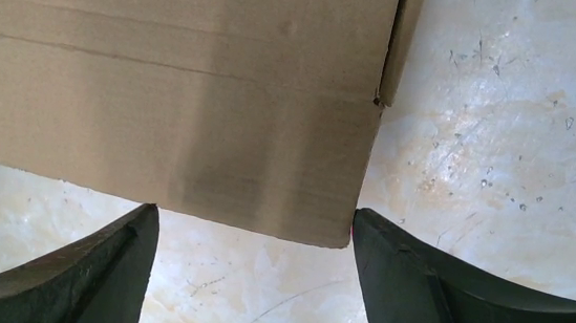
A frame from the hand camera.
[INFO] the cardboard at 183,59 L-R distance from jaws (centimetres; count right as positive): -2.2
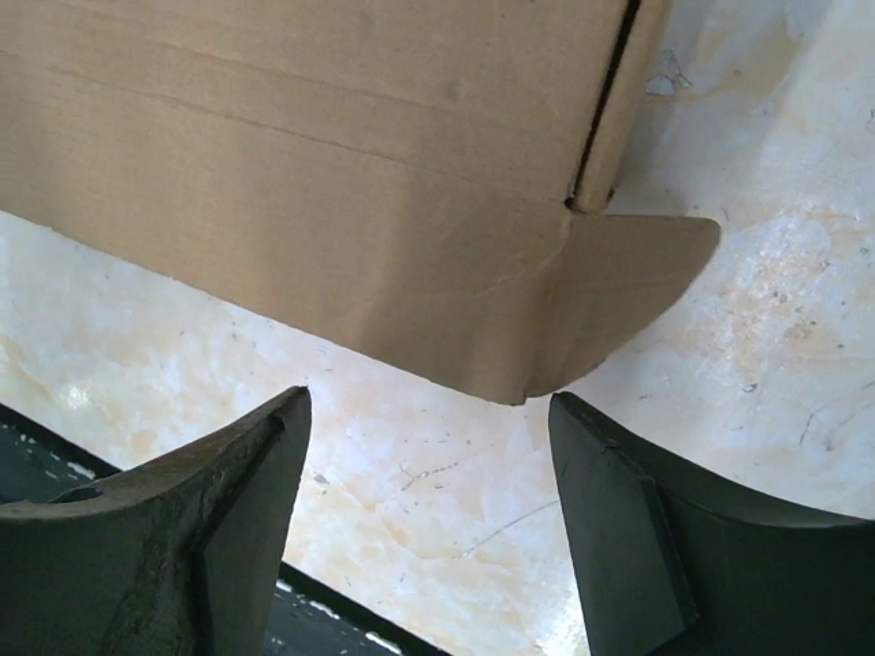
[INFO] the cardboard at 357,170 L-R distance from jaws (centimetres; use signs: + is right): -1.5
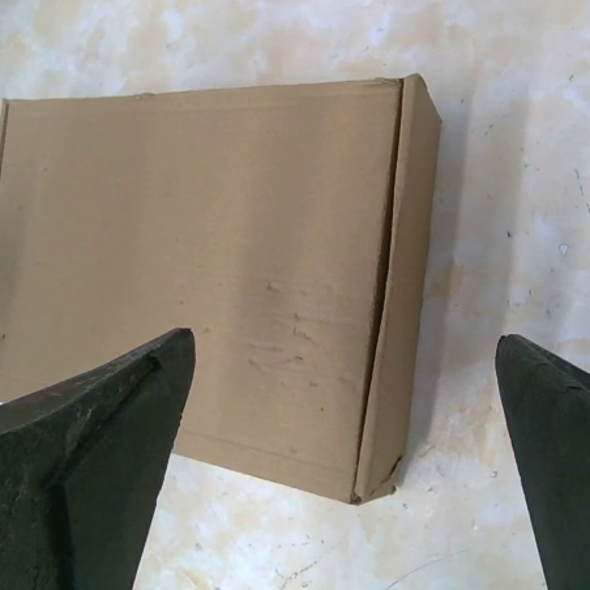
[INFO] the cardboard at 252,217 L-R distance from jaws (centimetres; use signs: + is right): -4.2
